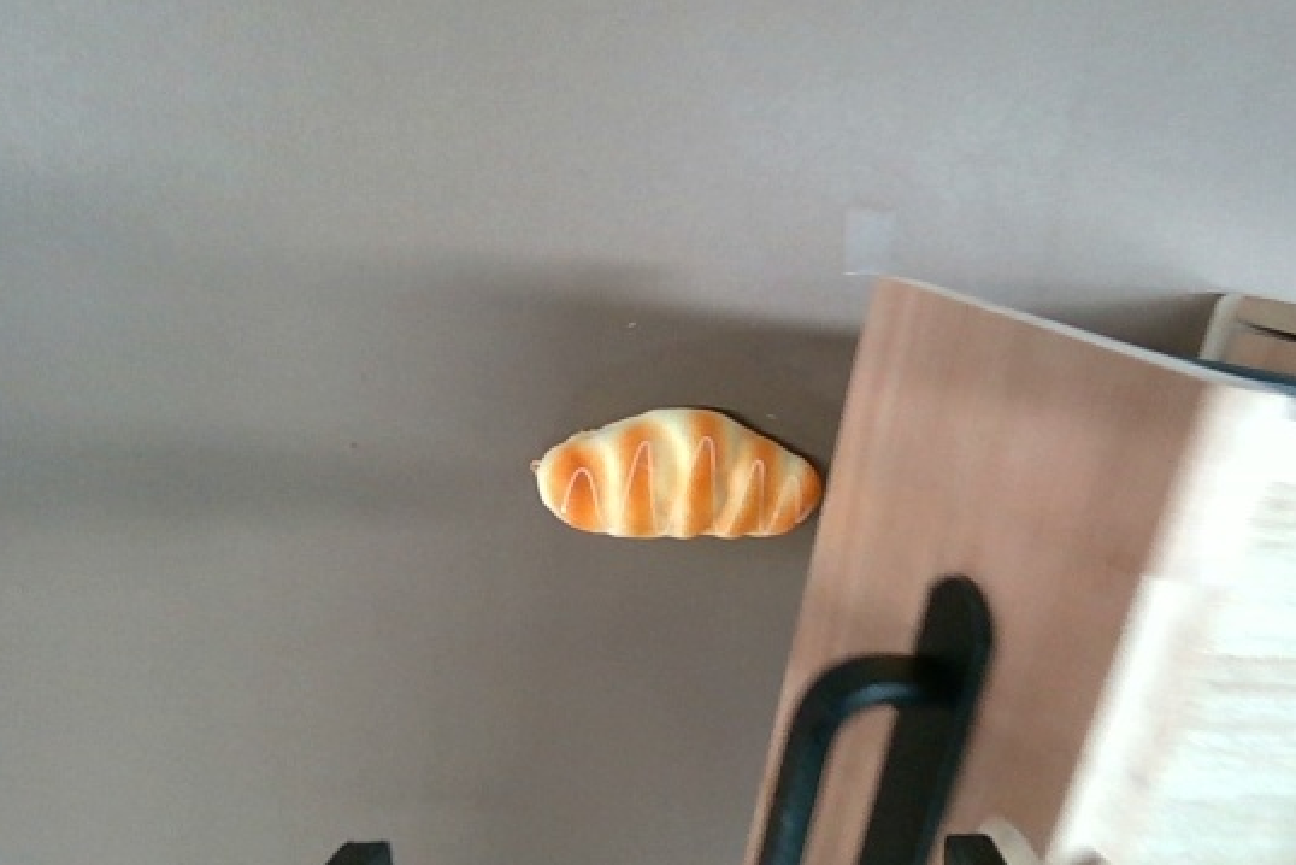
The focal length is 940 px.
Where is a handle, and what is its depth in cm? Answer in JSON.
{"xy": [803, 796], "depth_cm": 21.0}
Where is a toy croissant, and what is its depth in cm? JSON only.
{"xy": [678, 473], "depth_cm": 41.9}
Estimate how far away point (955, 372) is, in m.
0.218
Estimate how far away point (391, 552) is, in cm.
43.9
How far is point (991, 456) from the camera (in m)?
0.200
